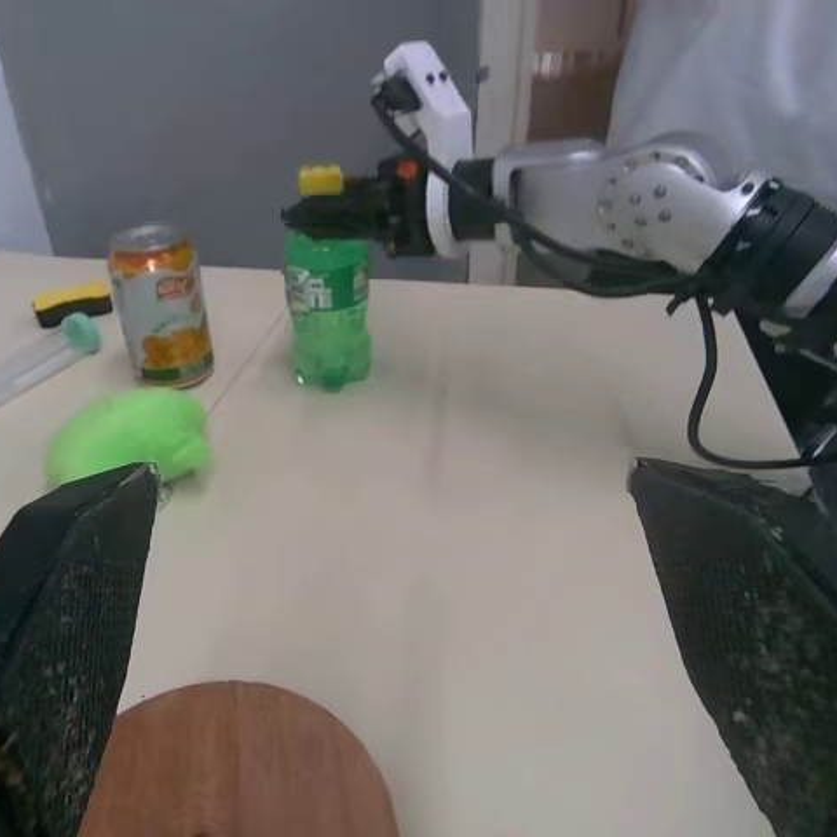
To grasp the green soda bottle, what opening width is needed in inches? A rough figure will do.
approx. 2 inches

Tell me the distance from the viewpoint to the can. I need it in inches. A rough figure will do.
approx. 19 inches

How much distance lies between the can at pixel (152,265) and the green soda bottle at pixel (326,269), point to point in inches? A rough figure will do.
approx. 5 inches

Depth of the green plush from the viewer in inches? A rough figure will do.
approx. 16 inches

